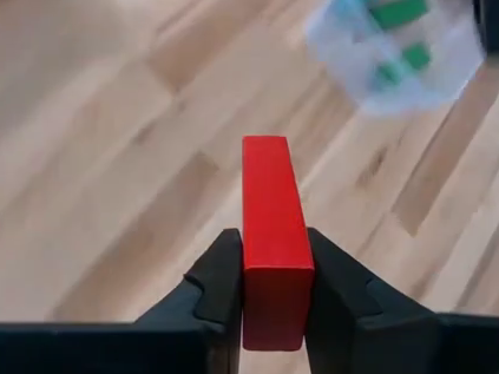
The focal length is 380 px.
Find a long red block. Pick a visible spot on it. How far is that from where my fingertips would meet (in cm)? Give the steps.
Where the fingertips would meet: at (270, 249), depth ≈ 11.0 cm
Long red block: at (277, 261), depth ≈ 8.1 cm
Ahead = object depth - fingertip depth = 8.1 - 11.0 = -2.9 cm
Right of the fingertips ≈ -0.1 cm
Down from the fingertips ≈ -0.2 cm
Distance = √(ahead² + right² + down²) = √((-2.9)² + (-0.1)² + (-0.2)²) = 2.9 cm
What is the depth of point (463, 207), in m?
0.416
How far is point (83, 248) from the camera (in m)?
0.276
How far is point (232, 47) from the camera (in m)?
0.337
